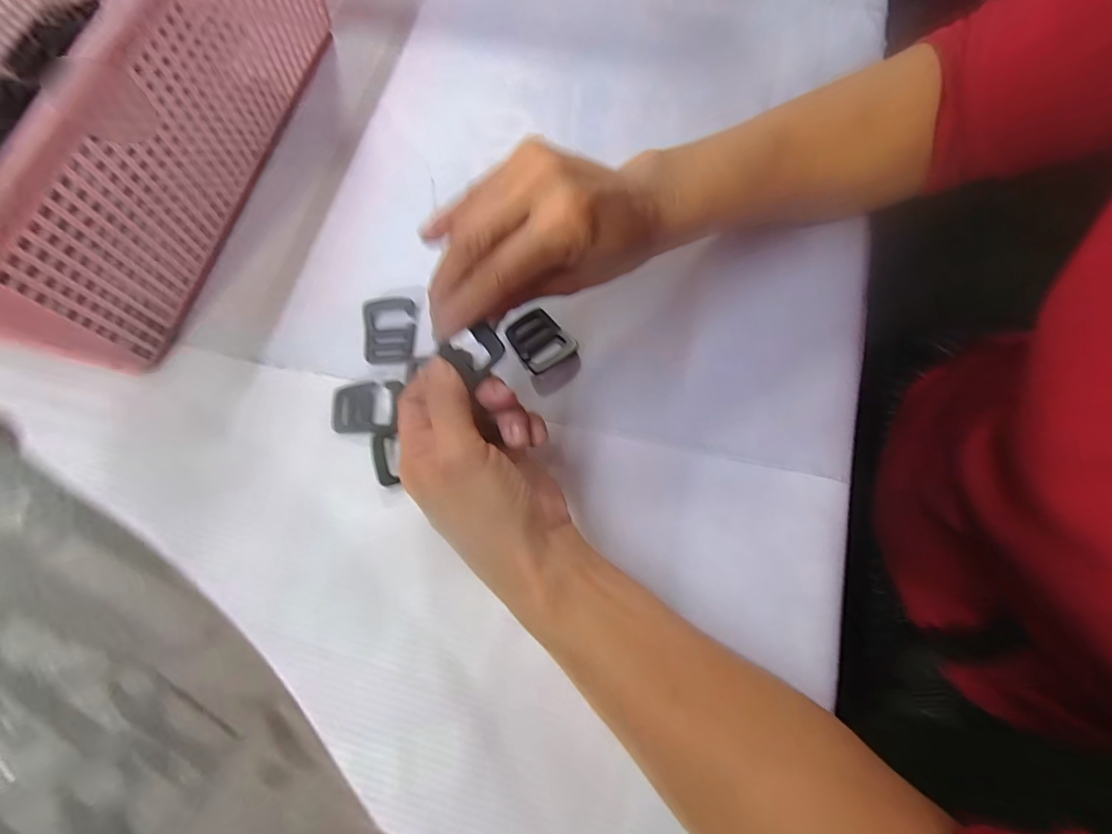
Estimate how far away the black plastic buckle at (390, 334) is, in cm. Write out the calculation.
Endpoints: (390, 296), (390, 364)
Actual size: about 4.3 cm
Size in the image = 364 - 296 = 68 px
Focal length: about 480 px
Distance from the camera = focal length * actual size / size in the image = 480 * 4.3 / 68 = 30.4 cm
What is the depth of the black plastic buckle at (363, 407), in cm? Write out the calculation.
Endpoints: (331, 407), (396, 407)
Actual size: about 3.9 cm
Size in the image = 396 - 331 = 65 px
Distance from the camera = focal length * actual size / size in the image = 480 * 3.9 / 65 = 28.8 cm
